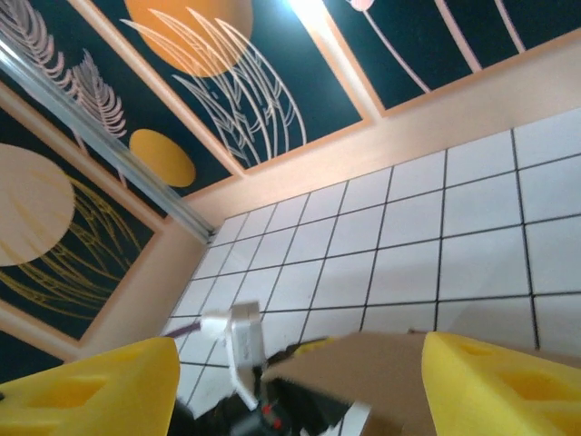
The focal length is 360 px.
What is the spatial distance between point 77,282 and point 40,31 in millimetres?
515

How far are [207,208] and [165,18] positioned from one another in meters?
0.492

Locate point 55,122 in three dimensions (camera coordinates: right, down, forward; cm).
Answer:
(-53.7, -22.8, 81.4)

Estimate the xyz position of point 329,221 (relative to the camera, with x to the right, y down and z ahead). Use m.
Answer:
(0.074, -0.001, 0.688)

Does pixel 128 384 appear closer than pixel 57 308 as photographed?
Yes

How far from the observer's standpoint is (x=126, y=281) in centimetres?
85.8

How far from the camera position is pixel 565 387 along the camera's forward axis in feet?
0.212

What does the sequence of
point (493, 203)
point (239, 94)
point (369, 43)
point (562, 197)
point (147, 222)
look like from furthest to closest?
point (147, 222), point (239, 94), point (369, 43), point (493, 203), point (562, 197)

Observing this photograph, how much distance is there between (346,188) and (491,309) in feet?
1.268

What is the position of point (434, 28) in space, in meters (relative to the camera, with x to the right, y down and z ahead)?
(0.196, -0.263, 0.484)

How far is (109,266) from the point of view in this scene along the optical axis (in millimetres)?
837

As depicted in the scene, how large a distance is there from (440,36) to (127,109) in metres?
0.642

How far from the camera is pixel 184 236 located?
1.003m

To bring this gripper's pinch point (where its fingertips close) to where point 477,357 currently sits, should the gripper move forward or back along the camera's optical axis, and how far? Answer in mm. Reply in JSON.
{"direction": "back", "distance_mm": 19}

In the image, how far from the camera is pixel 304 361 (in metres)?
0.285

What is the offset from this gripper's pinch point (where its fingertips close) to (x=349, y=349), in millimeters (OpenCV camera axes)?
(45, 69, 196)

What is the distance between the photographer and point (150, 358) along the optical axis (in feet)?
0.258

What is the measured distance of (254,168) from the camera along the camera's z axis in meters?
0.804

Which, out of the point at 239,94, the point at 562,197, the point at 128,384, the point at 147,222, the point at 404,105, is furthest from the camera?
the point at 147,222

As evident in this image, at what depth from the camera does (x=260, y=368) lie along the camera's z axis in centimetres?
28.7

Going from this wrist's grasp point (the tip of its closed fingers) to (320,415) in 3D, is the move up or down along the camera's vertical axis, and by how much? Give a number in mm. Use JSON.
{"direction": "down", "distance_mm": 126}

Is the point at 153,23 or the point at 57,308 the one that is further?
the point at 57,308

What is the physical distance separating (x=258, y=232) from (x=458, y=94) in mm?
489

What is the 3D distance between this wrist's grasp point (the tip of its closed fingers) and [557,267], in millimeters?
400

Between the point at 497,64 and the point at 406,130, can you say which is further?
the point at 406,130

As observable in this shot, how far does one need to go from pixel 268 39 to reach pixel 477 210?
409 mm

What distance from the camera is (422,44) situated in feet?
1.649
